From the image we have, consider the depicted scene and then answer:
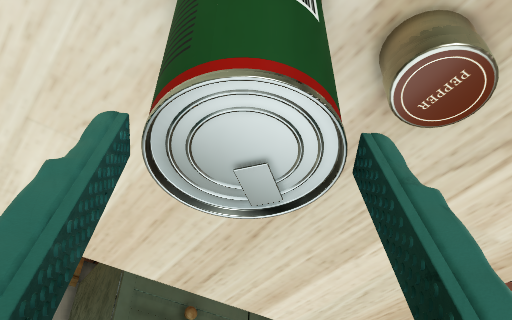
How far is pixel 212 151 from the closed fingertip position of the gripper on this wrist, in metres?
0.015

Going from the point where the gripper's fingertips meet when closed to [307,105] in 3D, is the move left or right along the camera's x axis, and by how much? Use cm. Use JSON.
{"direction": "right", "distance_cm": 2.1}

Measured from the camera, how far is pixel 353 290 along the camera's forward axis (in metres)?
0.475

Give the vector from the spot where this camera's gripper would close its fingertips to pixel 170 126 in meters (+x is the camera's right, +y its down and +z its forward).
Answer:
(-0.026, -0.006, -0.002)

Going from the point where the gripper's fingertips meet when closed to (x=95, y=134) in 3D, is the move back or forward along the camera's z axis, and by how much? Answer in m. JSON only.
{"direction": "back", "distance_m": 0.026}

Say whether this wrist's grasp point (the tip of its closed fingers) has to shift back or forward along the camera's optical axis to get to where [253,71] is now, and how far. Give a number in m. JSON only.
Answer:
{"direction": "back", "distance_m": 0.020}

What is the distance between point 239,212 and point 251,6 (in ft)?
0.276

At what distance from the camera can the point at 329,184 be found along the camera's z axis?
184mm

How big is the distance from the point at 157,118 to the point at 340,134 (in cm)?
6.4

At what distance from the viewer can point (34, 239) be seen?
0.096m

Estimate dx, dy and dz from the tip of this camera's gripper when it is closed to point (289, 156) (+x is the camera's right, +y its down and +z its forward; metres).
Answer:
(0.017, 0.004, 0.009)

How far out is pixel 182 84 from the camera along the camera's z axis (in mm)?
152

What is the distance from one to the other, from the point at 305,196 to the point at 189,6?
0.092 metres

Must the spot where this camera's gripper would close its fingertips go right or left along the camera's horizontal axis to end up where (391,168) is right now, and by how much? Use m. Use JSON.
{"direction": "right", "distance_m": 0.045}

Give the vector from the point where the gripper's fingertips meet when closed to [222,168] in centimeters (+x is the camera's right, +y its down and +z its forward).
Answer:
(-0.9, 0.9, 1.5)

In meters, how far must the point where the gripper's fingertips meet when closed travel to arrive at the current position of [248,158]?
0.012

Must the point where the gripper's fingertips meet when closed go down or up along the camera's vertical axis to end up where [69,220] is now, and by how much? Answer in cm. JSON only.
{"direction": "down", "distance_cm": 2.0}

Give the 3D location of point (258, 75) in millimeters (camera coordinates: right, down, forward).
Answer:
(1, -26, 146)

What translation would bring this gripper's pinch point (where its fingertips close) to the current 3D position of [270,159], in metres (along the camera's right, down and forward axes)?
(0.010, 0.006, 0.011)

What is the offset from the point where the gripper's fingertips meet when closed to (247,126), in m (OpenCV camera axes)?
(0.001, -0.006, -0.002)
